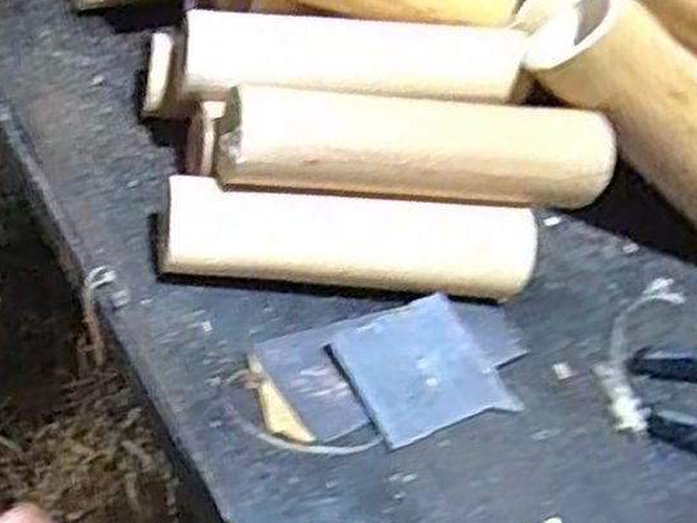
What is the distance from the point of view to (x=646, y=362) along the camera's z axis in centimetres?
51.7

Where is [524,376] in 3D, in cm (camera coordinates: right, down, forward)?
(7.9, 5.7, 49.5)

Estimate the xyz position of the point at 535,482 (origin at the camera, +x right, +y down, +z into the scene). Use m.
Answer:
(0.077, 0.100, 0.456)

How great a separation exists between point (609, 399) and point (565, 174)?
0.111 meters

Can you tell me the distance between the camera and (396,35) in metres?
0.526

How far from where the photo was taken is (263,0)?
510 mm

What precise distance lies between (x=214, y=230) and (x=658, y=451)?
9.02 inches

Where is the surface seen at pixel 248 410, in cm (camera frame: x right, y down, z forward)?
(-4.8, 7.0, 43.4)

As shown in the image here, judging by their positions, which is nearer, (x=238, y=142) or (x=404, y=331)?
(x=238, y=142)

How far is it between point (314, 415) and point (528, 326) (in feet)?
0.443

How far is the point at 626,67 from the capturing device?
1.616ft

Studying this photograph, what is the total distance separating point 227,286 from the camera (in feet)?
1.577

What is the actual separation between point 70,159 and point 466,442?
10.29 inches

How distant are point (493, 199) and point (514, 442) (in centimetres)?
11.8

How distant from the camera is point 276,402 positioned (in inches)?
17.28

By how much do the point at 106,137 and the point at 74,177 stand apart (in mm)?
42

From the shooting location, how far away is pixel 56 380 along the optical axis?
2.999 feet

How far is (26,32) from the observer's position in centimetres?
57.8

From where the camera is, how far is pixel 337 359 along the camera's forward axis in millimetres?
463
